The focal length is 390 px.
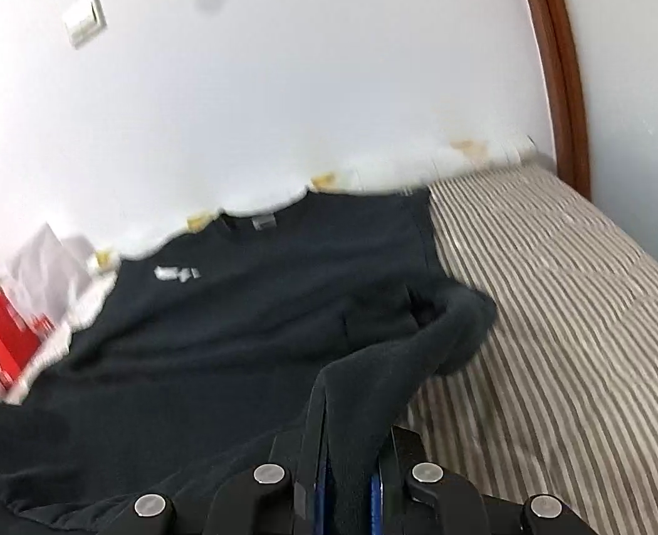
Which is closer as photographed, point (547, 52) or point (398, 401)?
point (398, 401)

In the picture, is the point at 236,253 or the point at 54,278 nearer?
the point at 236,253

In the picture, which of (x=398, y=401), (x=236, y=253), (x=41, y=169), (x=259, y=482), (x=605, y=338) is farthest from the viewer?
(x=41, y=169)

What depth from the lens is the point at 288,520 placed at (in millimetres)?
65

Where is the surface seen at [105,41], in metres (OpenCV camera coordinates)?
(-0.423, -0.434, 0.553)

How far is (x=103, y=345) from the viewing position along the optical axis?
0.408 meters

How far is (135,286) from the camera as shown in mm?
517

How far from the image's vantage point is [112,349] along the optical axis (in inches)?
15.49

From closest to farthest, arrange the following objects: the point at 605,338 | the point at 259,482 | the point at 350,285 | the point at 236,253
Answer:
the point at 259,482
the point at 605,338
the point at 350,285
the point at 236,253

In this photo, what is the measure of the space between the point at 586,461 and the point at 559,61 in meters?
0.601

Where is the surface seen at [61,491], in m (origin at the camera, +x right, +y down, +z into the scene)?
(-0.228, 0.179, 0.226)

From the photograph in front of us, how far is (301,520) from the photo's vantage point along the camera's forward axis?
65mm

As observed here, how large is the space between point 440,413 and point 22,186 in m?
0.967

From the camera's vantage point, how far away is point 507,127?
1.912ft

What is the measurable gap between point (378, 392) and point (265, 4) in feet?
2.110

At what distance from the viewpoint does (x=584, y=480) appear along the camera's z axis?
154 mm

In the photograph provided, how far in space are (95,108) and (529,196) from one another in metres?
0.768

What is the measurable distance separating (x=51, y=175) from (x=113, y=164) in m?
0.187

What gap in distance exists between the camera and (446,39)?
530 mm

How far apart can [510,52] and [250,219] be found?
509mm

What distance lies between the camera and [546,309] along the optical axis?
281 mm

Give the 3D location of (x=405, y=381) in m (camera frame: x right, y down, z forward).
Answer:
(0.021, 0.032, 0.104)

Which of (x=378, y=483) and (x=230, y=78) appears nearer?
(x=378, y=483)
